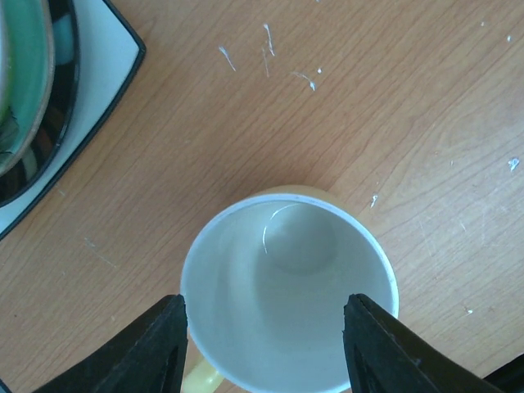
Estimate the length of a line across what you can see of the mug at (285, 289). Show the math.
True size ≈ 7.9 cm
Endpoints: (181, 289), (397, 289)
Size in pixels = 397 - 181 = 216 px
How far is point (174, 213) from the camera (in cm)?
23.3
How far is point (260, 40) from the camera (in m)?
0.21
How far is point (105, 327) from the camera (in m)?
0.26
